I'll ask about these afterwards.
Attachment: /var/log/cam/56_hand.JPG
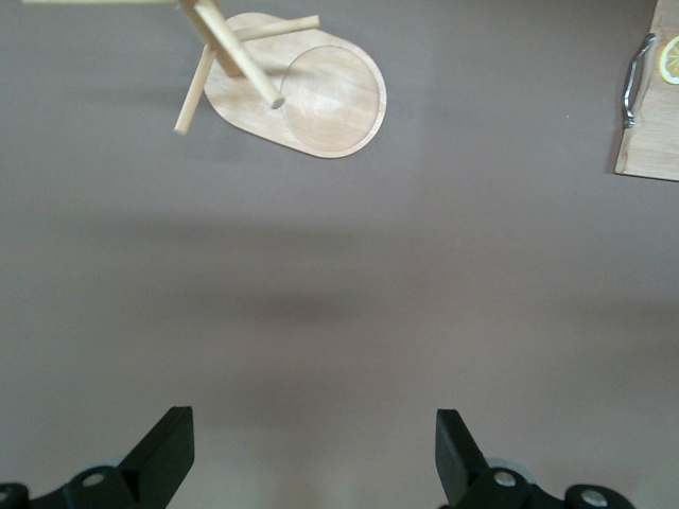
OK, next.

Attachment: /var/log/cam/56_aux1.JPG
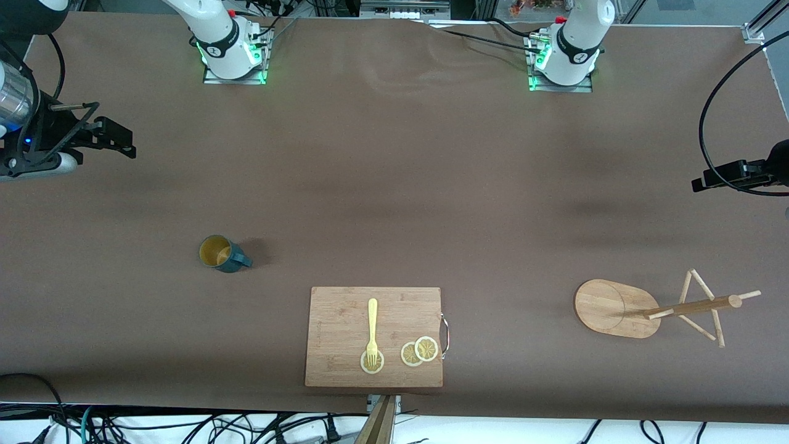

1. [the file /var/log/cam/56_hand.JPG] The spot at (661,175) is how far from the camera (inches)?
22.6 inches from the camera.
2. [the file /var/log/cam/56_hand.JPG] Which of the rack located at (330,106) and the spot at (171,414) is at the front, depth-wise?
The nearer one is the spot at (171,414).
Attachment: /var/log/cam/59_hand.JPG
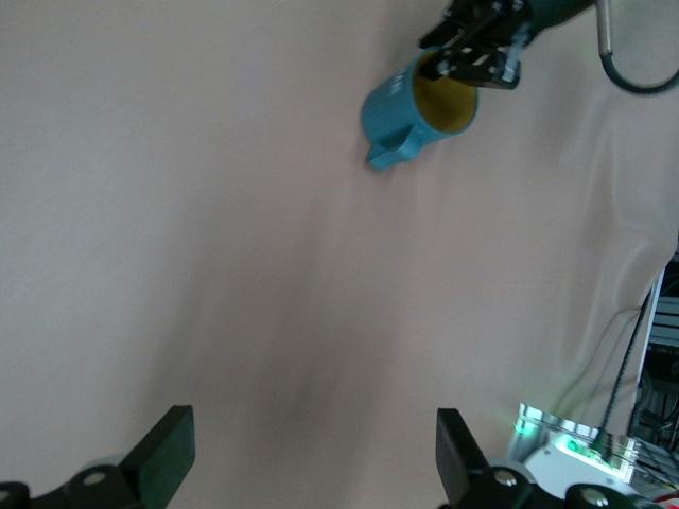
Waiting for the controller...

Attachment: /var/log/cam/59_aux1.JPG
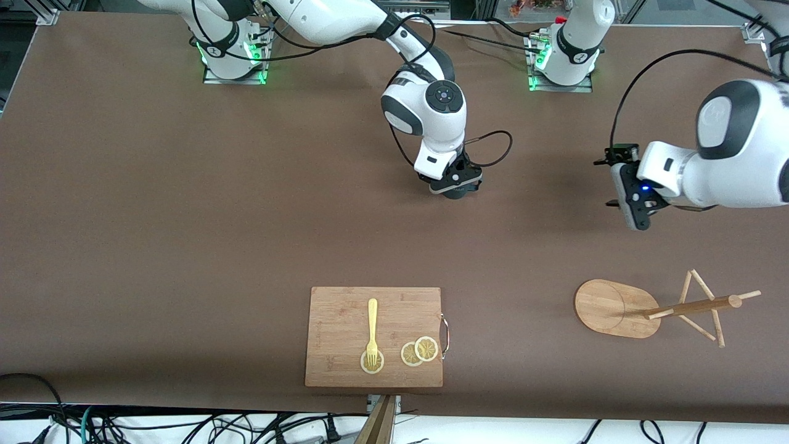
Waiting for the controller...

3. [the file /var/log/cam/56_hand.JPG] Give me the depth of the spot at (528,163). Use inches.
21.7 inches, roughly.
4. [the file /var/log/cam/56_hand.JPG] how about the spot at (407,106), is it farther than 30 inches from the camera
No
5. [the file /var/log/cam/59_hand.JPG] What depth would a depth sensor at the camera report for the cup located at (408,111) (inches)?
Maybe 14.6 inches.
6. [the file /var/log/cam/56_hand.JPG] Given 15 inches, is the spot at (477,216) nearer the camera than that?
No
